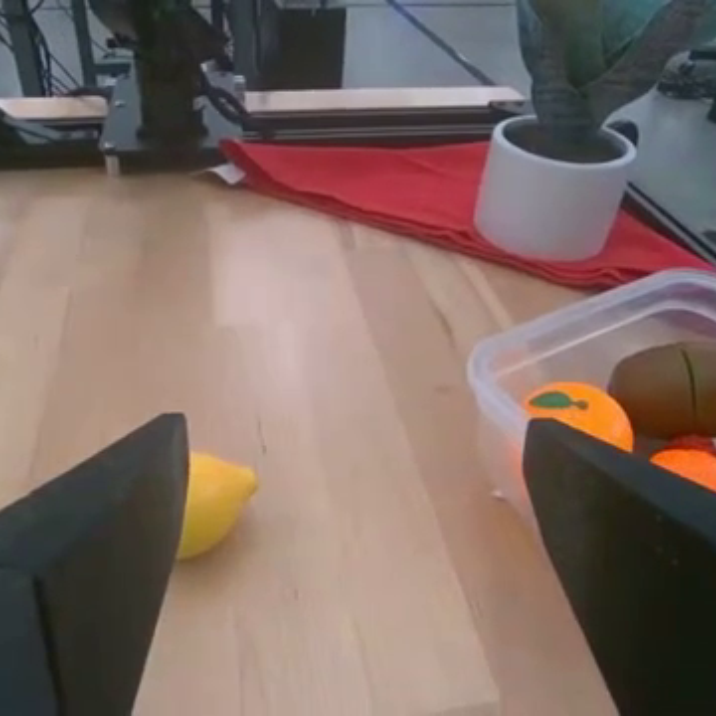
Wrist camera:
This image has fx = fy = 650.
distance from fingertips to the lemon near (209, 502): 166 millimetres
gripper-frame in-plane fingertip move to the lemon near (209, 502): 46 millimetres to the left / 94 millimetres down
